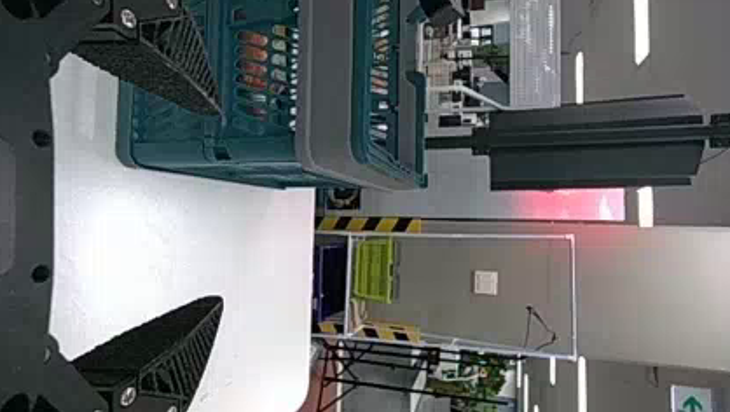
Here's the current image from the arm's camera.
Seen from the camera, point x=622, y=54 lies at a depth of 412.6 cm.
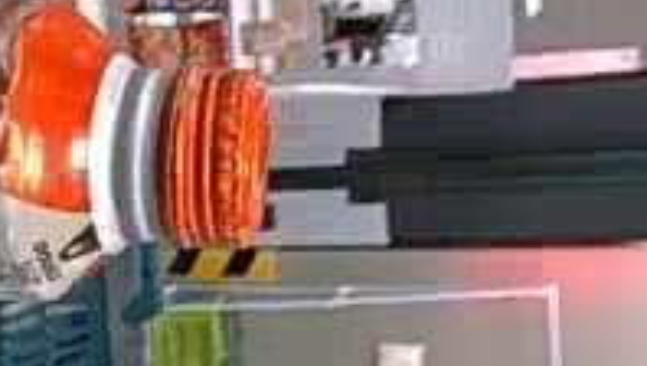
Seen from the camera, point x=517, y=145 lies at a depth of 141.2 cm.
